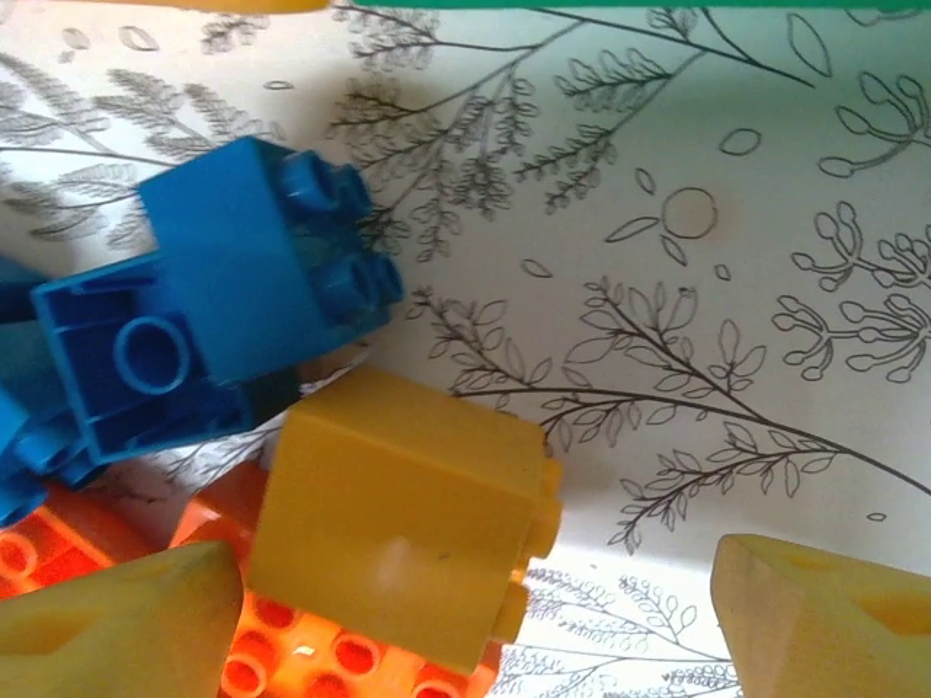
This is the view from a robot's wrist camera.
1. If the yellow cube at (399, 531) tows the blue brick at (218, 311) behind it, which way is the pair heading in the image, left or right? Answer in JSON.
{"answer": "right"}
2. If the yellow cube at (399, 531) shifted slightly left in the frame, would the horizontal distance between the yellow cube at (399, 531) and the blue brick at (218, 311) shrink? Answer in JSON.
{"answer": "yes"}
